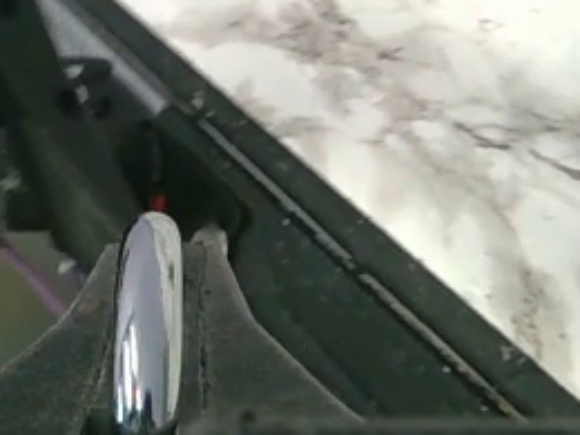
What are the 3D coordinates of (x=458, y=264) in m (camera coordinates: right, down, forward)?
(0.078, 0.021, 0.424)

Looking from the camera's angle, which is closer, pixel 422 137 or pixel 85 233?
pixel 85 233

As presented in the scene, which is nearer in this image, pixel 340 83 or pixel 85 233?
pixel 85 233

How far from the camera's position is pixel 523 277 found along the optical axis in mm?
402

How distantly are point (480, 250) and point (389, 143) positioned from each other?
2.91 inches

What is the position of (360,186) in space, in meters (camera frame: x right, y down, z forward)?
(0.036, -0.017, 0.463)

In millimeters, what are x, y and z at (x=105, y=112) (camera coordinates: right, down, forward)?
(-127, -72, 590)

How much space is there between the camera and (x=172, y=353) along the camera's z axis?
0.097m

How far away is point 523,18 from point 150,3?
0.278 m

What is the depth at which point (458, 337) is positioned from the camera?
16.89 inches

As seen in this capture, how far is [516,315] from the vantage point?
0.404 m

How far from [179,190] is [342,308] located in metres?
0.141

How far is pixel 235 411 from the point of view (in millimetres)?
81

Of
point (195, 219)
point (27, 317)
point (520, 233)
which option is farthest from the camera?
point (27, 317)

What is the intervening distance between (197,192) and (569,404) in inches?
9.83

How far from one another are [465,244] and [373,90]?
95 millimetres

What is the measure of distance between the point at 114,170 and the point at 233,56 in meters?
0.299

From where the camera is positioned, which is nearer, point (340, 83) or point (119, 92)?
point (340, 83)

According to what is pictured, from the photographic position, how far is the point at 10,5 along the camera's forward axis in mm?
226

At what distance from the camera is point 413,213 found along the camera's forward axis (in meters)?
0.441

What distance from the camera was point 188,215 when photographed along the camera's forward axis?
54.6cm

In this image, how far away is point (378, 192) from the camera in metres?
0.456

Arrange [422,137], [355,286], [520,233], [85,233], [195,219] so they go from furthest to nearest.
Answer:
1. [195,219]
2. [355,286]
3. [422,137]
4. [520,233]
5. [85,233]
